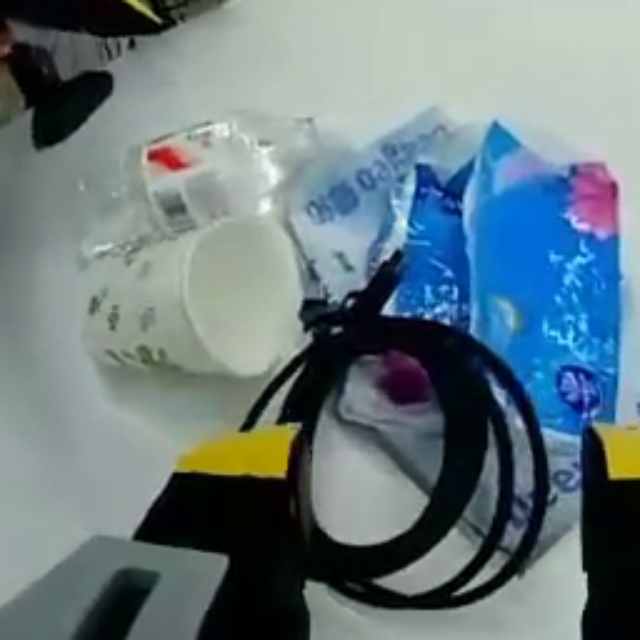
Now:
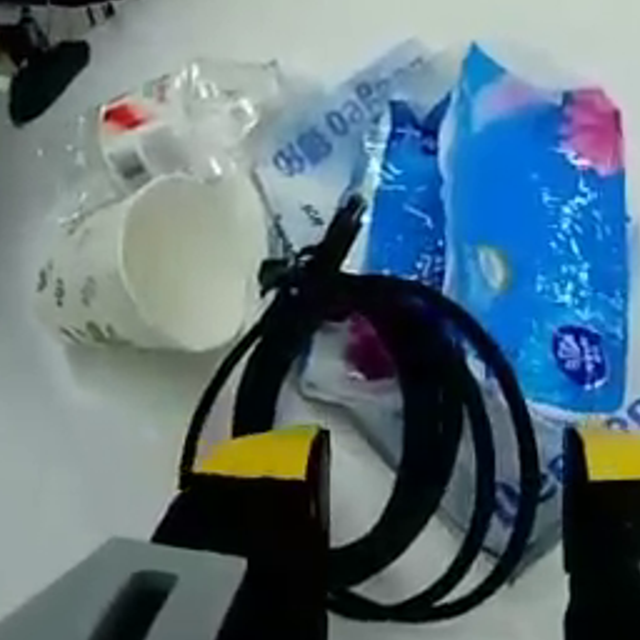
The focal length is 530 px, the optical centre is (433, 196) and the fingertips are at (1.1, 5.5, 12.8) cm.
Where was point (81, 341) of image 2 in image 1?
[126, 362]
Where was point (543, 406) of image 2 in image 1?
[549, 430]
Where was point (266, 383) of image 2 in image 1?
[307, 407]
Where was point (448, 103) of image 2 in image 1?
[471, 171]
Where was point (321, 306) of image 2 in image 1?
[361, 343]
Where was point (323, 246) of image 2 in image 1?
[367, 292]
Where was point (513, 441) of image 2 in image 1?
[529, 458]
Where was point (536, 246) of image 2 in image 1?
[543, 297]
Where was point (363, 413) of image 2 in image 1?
[394, 435]
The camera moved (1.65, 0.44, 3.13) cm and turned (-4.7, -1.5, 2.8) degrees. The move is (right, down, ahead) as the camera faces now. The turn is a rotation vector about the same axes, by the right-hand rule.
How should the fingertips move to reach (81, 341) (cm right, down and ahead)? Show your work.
In image 1: (126, 362)
Lens distortion: too large to triangulate
Depth by eye ≈ 17.7 cm
Right of the camera ≈ -14.5 cm
Down from the camera ≈ 6.0 cm
From the fingertips = (right, down, depth) - fingertips = (-14.5, 6.0, 17.7) - (1.1, 5.5, 12.8) = (-15.6, 0.5, 4.9) cm
Is that point where the fingertips would close? no
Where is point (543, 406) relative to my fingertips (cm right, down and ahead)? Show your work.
In image 1: (549, 430)
Lens distortion: too large to triangulate
Depth by eye ≈ 14.2 cm
Right of the camera ≈ 3.2 cm
Down from the camera ≈ 6.1 cm
From the fingertips = (right, down, depth) - fingertips = (3.2, 6.1, 14.2) - (1.1, 5.5, 12.8) = (2.1, 0.6, 1.4) cm
Is that point where the fingertips would close? maybe
